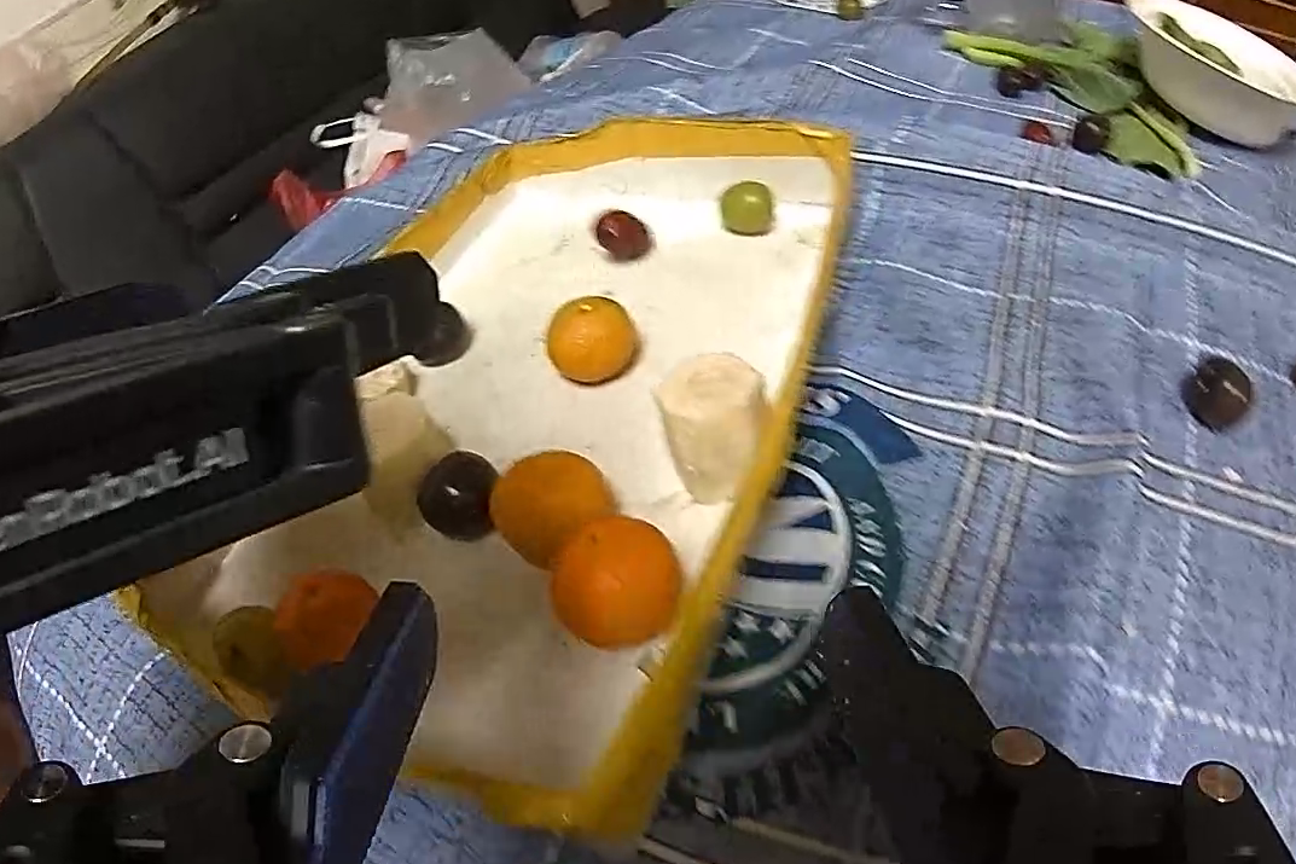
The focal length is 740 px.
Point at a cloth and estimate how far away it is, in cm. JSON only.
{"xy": [1191, 627], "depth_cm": 16.0}
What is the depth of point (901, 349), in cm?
26.3
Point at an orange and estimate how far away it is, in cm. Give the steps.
Location: (614, 573)
Edges: (616, 516), (616, 647)
Apparent size = 647 − 516 = 131 px
Physical size ≈ 3.5 cm
Depth = focal length × physical size / apparent size = 740 × 3.5 / 131 = 19.8 cm
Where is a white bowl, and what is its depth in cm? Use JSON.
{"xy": [1204, 99], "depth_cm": 31.6}
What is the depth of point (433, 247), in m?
0.341
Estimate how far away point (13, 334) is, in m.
0.121
